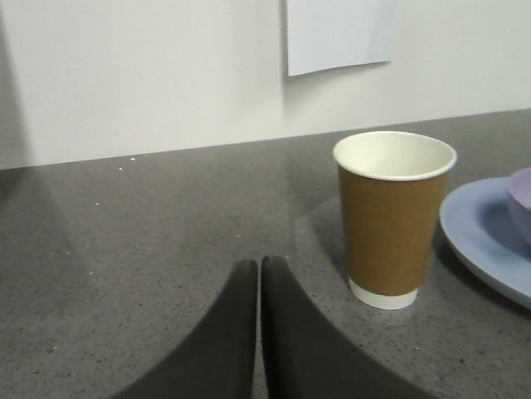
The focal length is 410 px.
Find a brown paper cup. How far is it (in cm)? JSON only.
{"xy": [393, 158], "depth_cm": 35.9}
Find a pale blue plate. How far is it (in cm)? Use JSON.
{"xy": [484, 238], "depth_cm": 40.8}
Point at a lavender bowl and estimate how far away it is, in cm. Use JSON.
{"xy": [520, 179], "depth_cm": 41.8}
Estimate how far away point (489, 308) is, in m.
0.336
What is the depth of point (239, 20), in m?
0.631
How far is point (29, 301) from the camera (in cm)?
38.4
